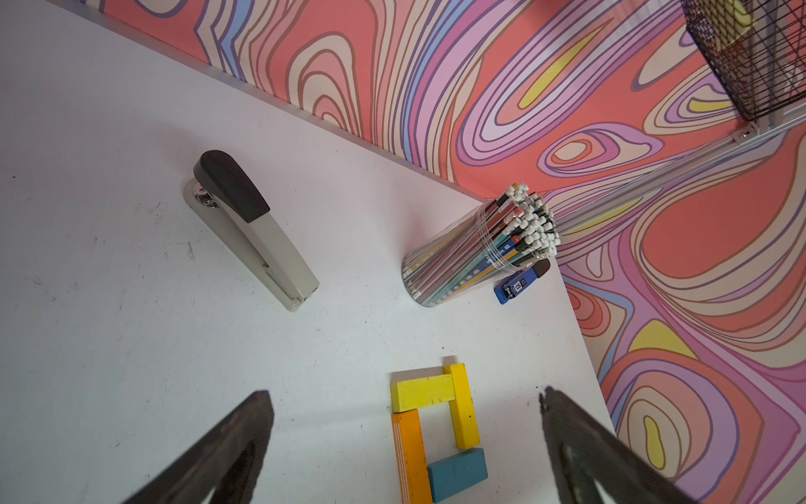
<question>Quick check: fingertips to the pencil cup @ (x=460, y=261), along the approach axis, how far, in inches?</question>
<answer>Roughly 8.7in.</answer>
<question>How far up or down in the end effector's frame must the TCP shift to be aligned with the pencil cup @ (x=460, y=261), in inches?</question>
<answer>The gripper should go 2.8in down.</answer>
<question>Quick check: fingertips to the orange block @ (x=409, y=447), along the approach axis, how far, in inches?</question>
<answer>Roughly 4.4in.</answer>
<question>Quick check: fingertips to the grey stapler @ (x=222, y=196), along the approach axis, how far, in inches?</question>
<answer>Roughly 6.6in.</answer>
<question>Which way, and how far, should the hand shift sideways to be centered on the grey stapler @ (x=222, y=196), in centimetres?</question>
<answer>Close to 15.3cm left.</answer>
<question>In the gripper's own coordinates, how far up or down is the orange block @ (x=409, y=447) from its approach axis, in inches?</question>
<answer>The gripper should go 8.6in down.</answer>
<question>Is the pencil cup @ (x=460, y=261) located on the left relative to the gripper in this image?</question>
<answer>no</answer>
